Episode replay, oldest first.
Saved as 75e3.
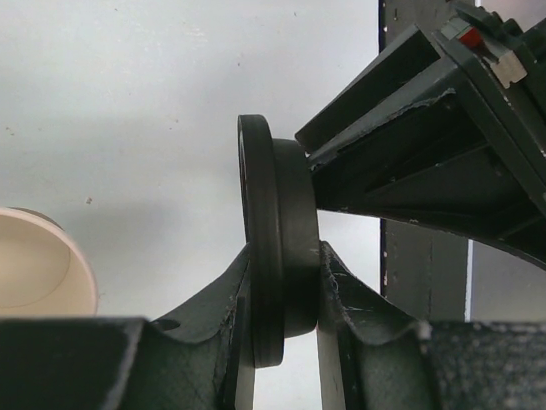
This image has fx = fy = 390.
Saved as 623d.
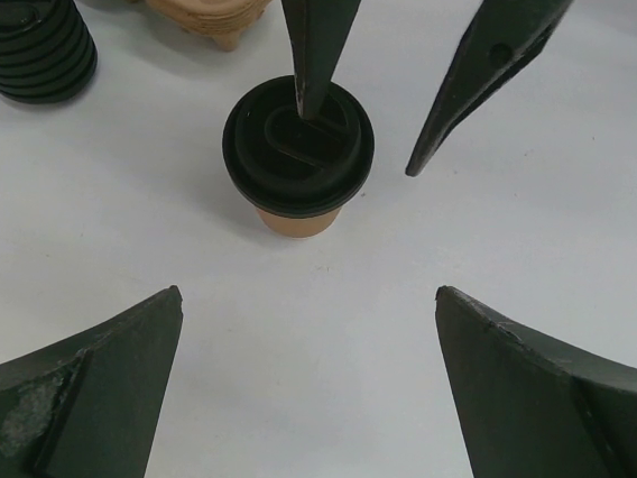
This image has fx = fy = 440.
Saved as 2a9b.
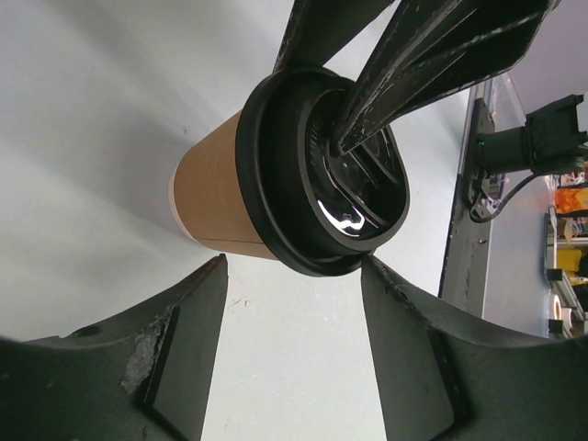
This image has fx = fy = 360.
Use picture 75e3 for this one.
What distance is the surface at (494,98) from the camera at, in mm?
The camera is 111 mm from the surface at (494,98).
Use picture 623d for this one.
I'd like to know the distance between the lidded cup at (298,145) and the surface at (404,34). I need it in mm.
Looks like 227 mm.
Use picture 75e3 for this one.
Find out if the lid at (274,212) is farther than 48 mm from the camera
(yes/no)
Yes
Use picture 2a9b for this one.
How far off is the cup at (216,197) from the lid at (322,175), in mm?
The distance is about 49 mm.
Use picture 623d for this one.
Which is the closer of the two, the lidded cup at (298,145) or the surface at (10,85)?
It looks like the lidded cup at (298,145) is nearer.
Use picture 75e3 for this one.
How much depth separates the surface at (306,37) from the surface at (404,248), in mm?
The surface at (404,248) sits 73 mm further back.
